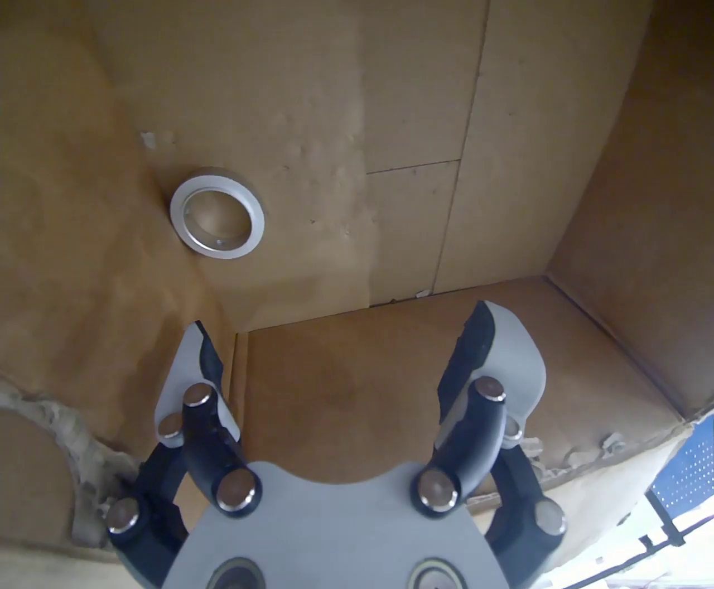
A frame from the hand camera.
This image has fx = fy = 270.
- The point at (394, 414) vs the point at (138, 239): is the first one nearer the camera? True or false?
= false
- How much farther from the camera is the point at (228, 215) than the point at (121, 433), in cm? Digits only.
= 7.6
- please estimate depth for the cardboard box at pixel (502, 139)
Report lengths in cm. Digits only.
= 15.8
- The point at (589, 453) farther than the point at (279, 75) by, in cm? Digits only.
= 2.1
